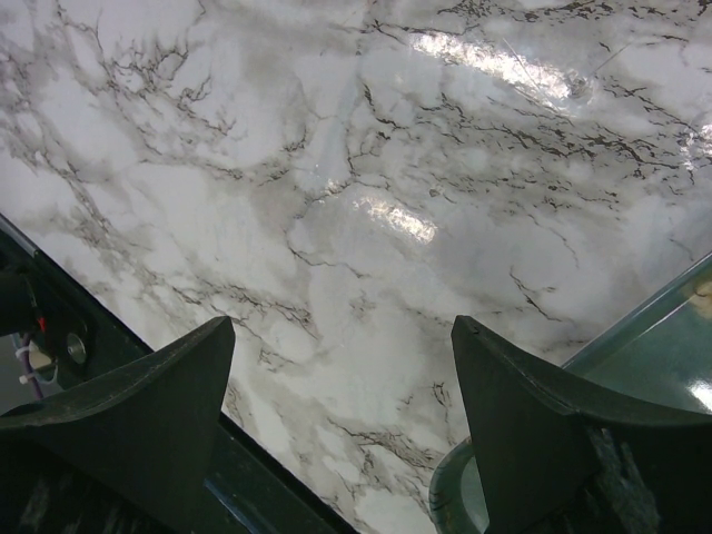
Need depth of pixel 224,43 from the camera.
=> About 248 millimeters
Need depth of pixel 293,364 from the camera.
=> About 275 millimeters
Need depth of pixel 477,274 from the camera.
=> About 201 millimeters
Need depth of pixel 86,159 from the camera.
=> About 344 millimeters
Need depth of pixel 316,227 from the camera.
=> About 242 millimeters
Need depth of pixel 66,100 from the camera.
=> About 341 millimeters
